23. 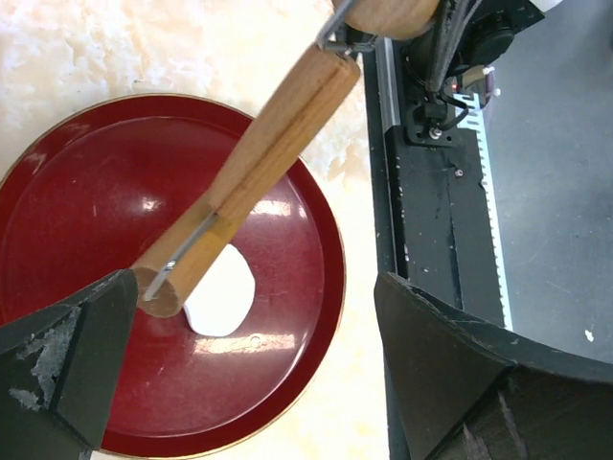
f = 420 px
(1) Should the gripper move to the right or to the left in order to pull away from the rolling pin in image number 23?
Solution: right
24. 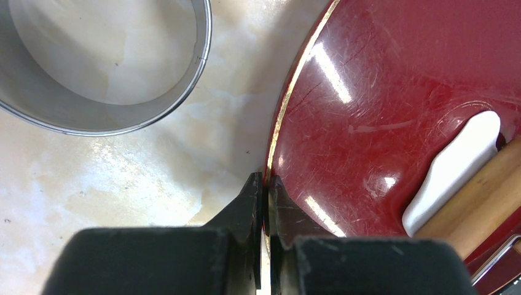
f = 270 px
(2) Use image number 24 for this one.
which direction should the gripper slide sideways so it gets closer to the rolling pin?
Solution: right
